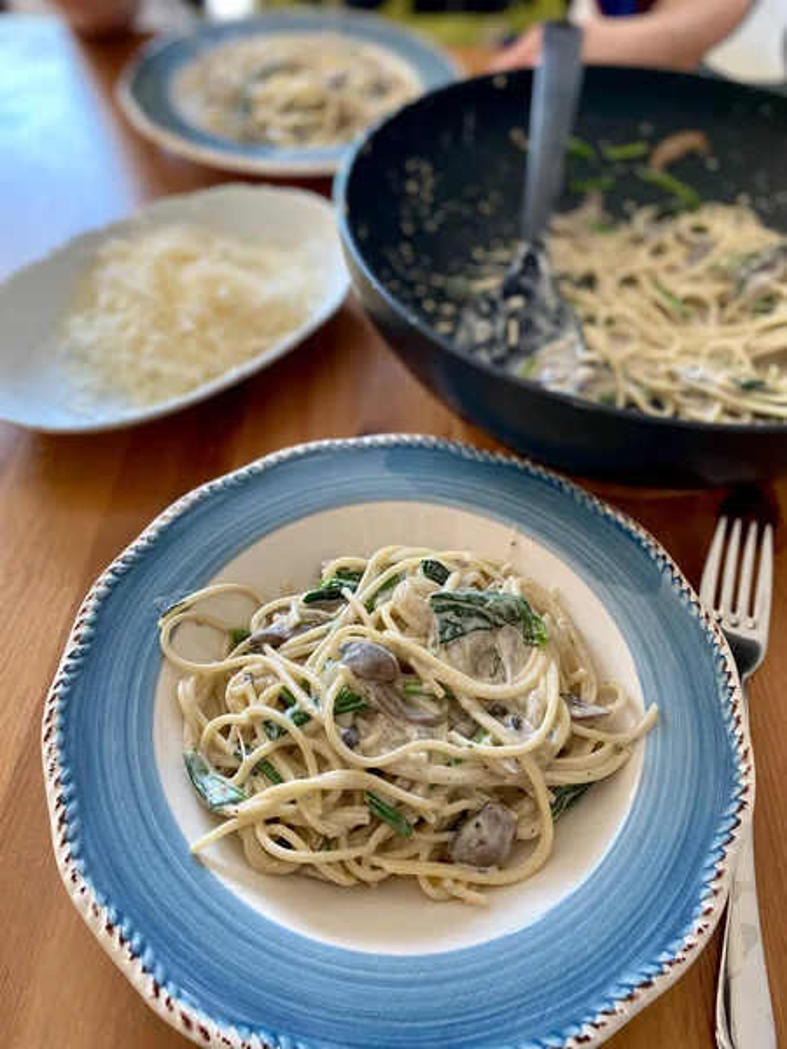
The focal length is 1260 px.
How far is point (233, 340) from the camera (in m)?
0.721
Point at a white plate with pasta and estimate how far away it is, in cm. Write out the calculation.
Location: (278, 86)
Endpoints: (121, 107), (457, 65)
Span in the image = √((457 - 121)² + (107 - 65)²) = 339 px
Actual span ≈ 24.8 cm
Depth = focal length × actual span / span in the image = 1260 × 24.8 / 339 = 92.2 cm
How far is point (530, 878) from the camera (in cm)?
51.5
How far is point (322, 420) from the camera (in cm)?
70.8
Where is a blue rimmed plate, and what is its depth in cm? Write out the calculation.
Location: (257, 158)
Endpoints: (125, 112), (446, 53)
Span in the image = √((446 - 125)² + (112 - 53)²) = 326 px
Actual span ≈ 23.7 cm
Depth = focal length × actual span / span in the image = 1260 × 23.7 / 326 = 91.6 cm
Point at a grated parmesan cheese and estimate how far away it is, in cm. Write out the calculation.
Location: (181, 312)
Endpoints: (62, 352), (315, 266)
Span in the image = √((315 - 62)² + (352 - 266)²) = 267 px
Actual span ≈ 15.4 cm
Depth = focal length × actual span / span in the image = 1260 × 15.4 / 267 = 72.7 cm
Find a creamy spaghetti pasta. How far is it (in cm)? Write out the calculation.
Location: (397, 724)
Endpoints: (184, 721), (653, 724)
Span in the image = √((653 - 184)² + (724 - 721)²) = 469 px
Actual span ≈ 19.9 cm
Depth = focal length × actual span / span in the image = 1260 × 19.9 / 469 = 53.5 cm
